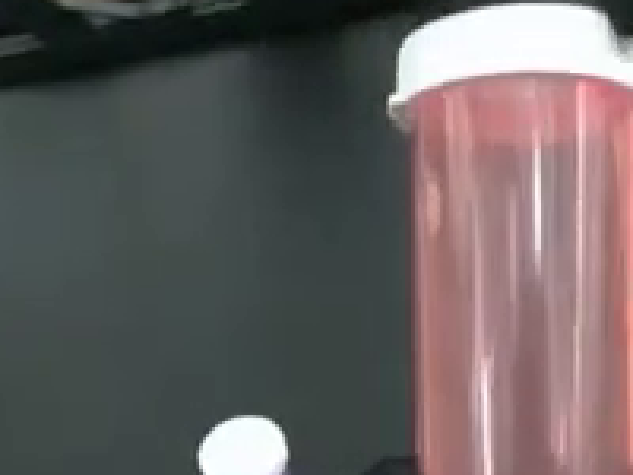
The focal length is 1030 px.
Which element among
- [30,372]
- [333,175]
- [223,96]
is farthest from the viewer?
[223,96]

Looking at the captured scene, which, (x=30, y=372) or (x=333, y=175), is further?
(x=333, y=175)

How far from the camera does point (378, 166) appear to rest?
20.54 inches

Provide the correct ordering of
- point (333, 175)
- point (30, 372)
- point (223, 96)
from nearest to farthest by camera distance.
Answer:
point (30, 372), point (333, 175), point (223, 96)

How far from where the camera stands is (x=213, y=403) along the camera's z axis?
41.6 cm

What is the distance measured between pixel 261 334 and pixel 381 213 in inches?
3.57

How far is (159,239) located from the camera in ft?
1.67

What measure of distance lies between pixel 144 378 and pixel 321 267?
0.306ft

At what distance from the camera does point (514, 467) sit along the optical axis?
0.311 ft

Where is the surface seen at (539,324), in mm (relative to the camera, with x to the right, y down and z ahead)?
(22, 8, 97)

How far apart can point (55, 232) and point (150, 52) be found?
170mm

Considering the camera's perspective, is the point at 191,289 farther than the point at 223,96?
No

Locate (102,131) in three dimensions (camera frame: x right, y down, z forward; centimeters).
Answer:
(-11.8, -5.8, 59.5)

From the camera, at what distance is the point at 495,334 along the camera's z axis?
98 mm

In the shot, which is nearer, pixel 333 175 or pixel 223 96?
pixel 333 175

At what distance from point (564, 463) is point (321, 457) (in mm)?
296

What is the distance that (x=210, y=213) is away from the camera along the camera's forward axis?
51.6 cm

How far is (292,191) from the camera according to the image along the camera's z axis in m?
0.52

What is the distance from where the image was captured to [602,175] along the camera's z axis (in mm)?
102

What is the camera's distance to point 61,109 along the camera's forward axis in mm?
623

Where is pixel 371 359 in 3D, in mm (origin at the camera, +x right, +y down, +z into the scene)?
(23, 50, 417)

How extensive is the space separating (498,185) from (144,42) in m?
0.57
